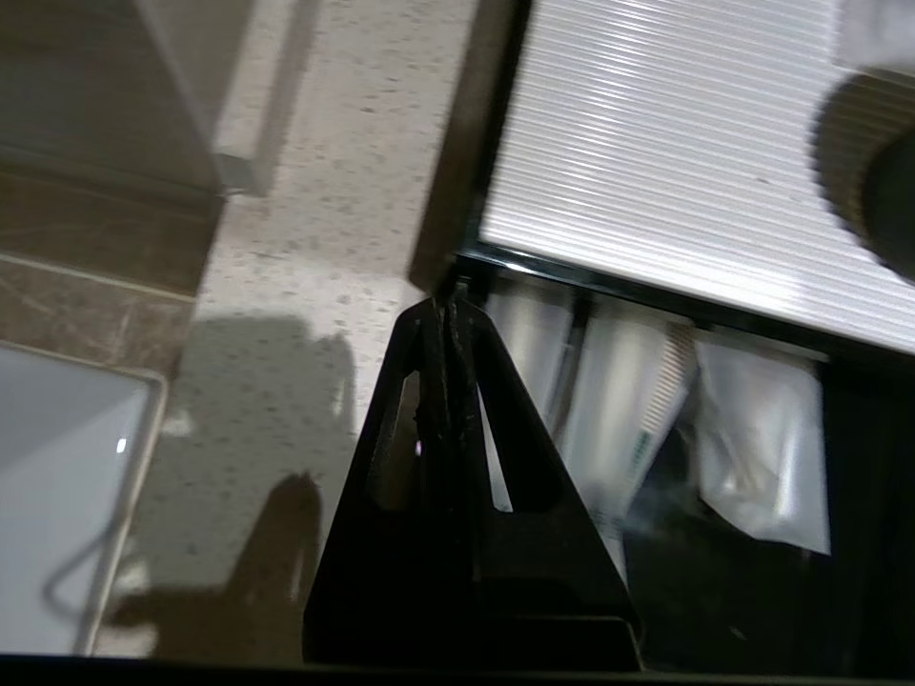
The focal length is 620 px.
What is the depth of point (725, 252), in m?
0.217
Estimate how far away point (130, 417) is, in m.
0.496
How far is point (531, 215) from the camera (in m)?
0.216
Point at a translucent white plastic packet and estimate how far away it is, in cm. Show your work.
Pixel: (760, 460)
Edge pixels: (692, 448), (821, 440)
Size in pixels = sqrt((821 - 692)**2 + (448 - 440)**2) = 129 px
Actual size ~ 5.0 cm
Distance from the camera = focal length * actual size / size in pixels = 620 * 5.0 / 129 = 24.0 cm
